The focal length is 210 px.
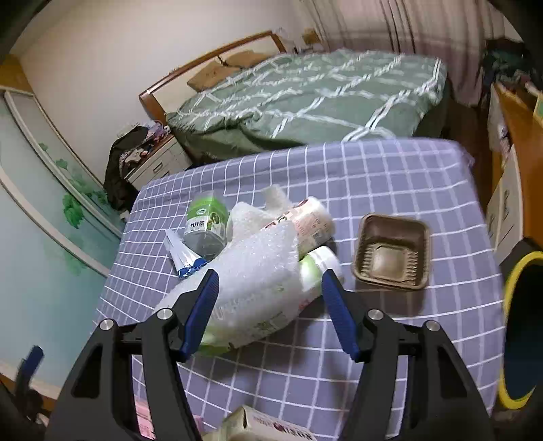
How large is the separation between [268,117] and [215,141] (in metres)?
0.386

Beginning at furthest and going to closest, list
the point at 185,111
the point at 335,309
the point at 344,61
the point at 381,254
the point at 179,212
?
the point at 185,111 → the point at 344,61 → the point at 179,212 → the point at 381,254 → the point at 335,309

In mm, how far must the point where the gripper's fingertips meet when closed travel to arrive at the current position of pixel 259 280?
28

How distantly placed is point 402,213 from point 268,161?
19.7 centimetres

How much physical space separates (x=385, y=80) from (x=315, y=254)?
3.725ft

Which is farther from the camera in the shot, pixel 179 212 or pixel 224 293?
pixel 179 212

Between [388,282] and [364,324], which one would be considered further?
[388,282]

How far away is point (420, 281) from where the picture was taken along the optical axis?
131 mm

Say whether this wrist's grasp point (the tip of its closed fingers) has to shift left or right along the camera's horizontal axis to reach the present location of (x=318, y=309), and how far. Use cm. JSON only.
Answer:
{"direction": "right", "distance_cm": 4.3}

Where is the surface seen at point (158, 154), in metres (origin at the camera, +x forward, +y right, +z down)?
(1.635, -1.009, -0.617)

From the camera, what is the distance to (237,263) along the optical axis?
0.160m

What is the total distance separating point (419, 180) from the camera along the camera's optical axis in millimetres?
195

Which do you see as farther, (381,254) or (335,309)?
(381,254)

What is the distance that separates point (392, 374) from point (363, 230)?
145 mm

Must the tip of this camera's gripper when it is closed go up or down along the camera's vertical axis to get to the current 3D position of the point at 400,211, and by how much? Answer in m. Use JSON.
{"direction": "up", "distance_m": 0.048}

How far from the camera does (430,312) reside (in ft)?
0.424

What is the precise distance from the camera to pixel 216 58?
1.757 meters

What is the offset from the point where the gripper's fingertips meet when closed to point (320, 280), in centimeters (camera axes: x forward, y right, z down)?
(3.0, 3.9, 0.9)

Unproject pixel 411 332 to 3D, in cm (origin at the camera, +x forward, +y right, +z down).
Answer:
(6.3, 5.9, 4.6)

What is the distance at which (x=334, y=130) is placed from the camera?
0.614m

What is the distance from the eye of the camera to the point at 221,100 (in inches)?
57.55

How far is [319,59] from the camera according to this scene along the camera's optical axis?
4.715 feet

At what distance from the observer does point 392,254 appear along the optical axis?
17.3cm

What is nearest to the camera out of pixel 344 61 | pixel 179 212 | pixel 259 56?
pixel 179 212

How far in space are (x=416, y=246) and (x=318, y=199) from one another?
0.128m

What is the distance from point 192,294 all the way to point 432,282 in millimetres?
195

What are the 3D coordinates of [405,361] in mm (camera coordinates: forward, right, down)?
(115, 111, 114)
